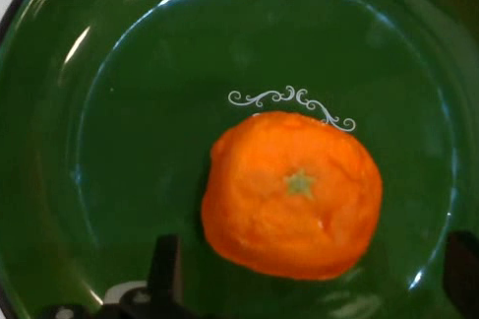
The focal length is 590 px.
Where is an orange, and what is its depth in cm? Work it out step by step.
Position in the image: (292, 201)
Endpoints: (209, 181), (379, 210)
Apparent span = sqrt((379 - 209)^2 + (210 - 181)^2) = 172 px
Real span: about 6.0 cm
Depth = focal length * real span / apparent span = 590 * 6.0 / 172 = 20.6 cm
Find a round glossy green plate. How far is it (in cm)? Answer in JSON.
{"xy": [163, 27], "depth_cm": 25.1}
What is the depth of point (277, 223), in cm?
19.5
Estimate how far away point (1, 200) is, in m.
0.22
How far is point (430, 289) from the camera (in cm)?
23.9
